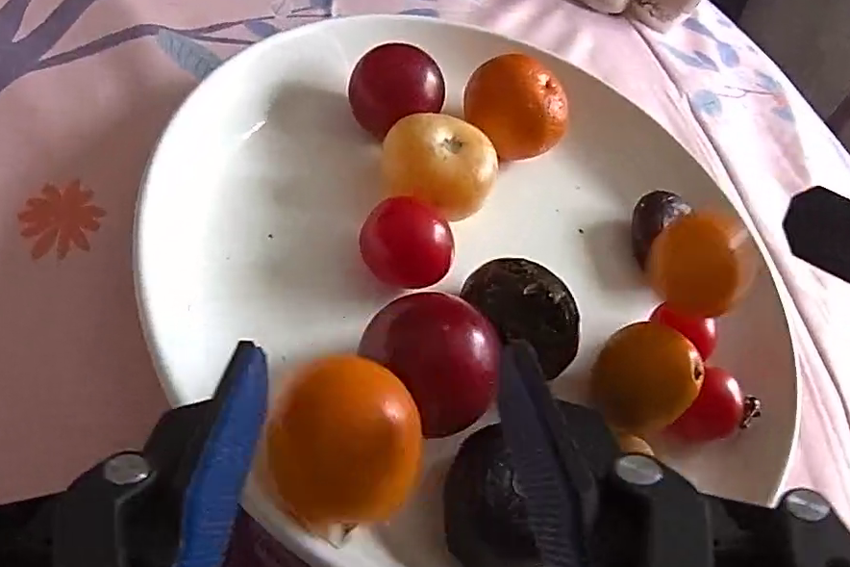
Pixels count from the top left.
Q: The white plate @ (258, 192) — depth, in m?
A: 0.208 m
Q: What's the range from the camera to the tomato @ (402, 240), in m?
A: 0.186 m
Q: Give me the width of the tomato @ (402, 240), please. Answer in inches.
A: 1.2 in
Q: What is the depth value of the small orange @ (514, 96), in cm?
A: 23.9 cm
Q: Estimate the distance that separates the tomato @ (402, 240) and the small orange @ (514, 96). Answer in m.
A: 0.092 m
